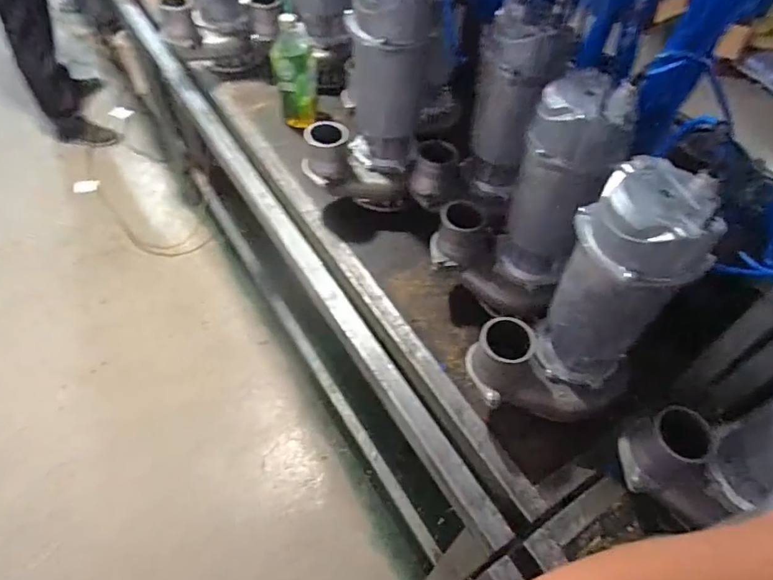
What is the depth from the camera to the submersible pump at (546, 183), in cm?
73.4
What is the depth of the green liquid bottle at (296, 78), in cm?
108.2
